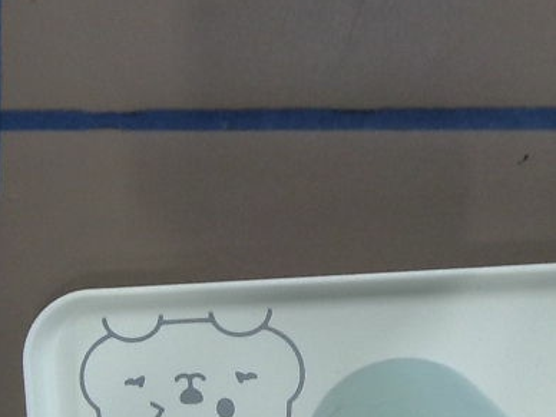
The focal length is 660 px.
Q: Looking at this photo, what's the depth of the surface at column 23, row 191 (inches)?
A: 12 in
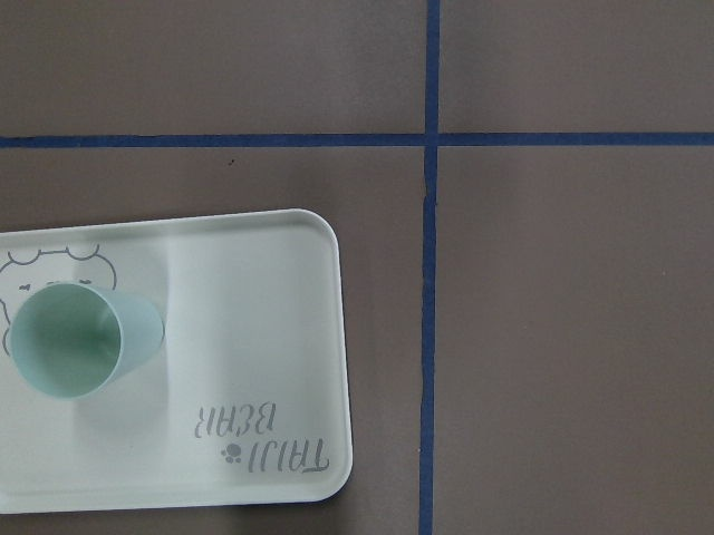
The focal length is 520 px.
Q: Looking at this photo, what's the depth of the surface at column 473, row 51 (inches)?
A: 16 in
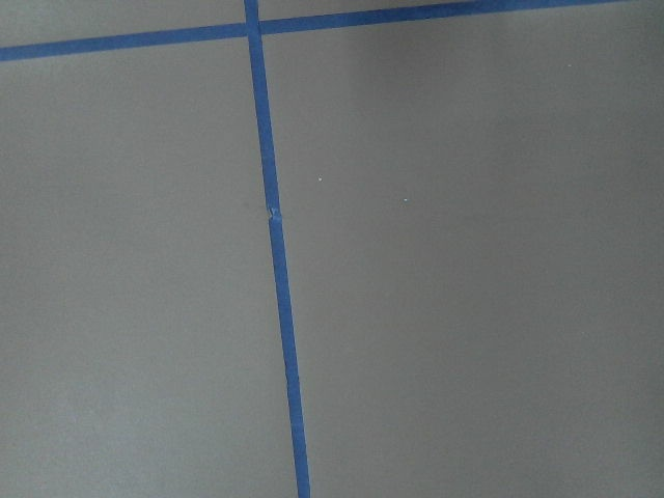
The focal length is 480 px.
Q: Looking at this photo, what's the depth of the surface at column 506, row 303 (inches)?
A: 15 in
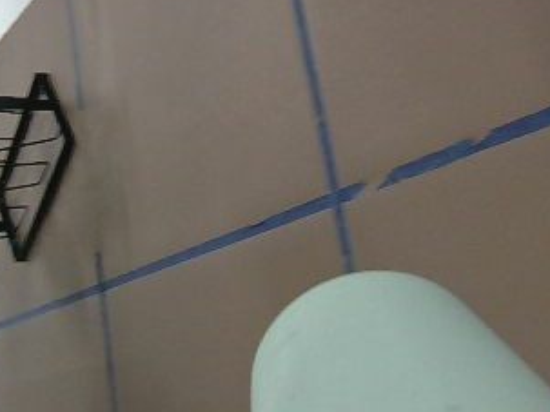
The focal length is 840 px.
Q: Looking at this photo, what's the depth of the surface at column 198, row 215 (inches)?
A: 30 in
